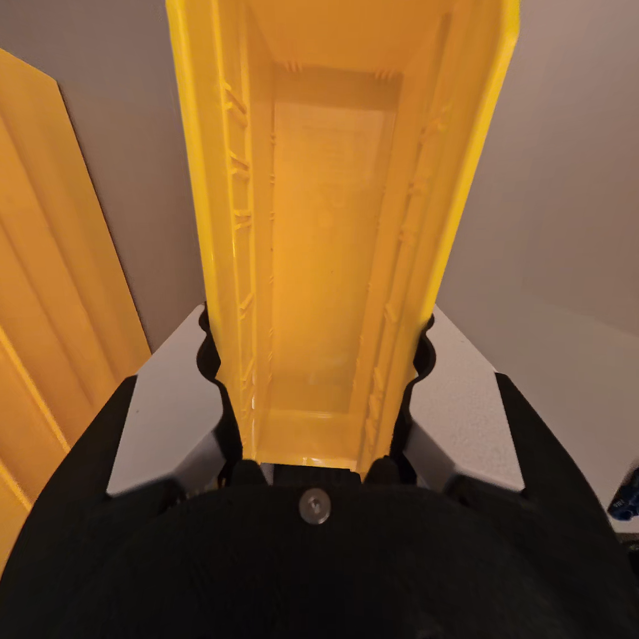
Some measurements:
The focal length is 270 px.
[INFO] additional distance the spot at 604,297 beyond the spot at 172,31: 130 mm
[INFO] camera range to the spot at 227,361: 135 mm
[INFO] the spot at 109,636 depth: 37 mm
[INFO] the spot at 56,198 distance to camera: 169 mm
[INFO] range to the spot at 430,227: 112 mm
